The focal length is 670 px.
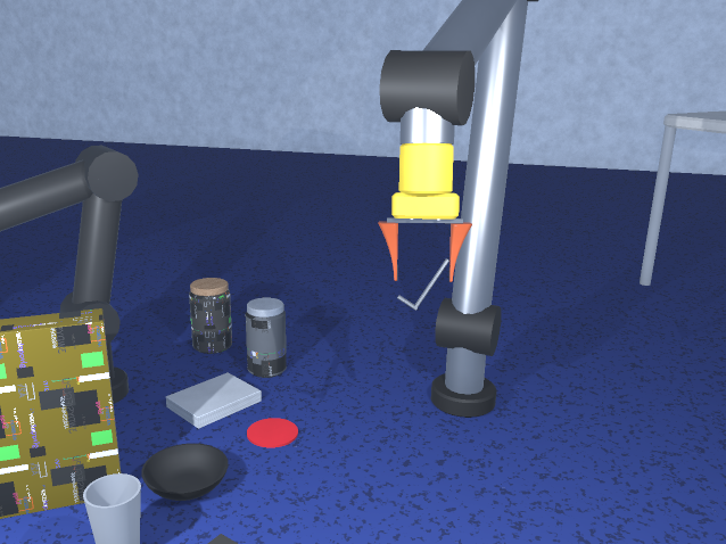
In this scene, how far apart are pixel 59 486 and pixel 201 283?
22.26 inches

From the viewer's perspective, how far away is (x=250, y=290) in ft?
5.903

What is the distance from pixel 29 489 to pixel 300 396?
0.497 metres

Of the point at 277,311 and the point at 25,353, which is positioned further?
the point at 277,311

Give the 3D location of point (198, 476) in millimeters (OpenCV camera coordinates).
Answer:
(-250, 310, 1006)

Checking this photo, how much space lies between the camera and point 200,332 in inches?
55.23

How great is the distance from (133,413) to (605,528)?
0.787 metres

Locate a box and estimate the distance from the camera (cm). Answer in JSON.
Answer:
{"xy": [34, 409], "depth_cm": 87.6}

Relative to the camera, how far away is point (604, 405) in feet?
4.128

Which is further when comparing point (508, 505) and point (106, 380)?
point (508, 505)

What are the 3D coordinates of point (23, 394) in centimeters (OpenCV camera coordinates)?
(-44.8, 16.2, 86.4)

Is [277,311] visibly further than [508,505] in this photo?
Yes

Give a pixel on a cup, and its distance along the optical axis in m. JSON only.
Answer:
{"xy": [115, 520], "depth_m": 0.791}

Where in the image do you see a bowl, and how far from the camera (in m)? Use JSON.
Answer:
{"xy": [184, 471], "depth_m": 1.016}

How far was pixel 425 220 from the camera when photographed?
86.9 centimetres

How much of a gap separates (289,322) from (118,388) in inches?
18.96

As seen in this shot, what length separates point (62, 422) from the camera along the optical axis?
0.895 metres

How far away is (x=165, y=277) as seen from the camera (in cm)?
189.1

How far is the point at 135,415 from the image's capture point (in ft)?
3.848

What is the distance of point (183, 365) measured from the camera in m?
1.364

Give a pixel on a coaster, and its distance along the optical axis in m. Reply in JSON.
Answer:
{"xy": [272, 433], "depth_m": 1.127}
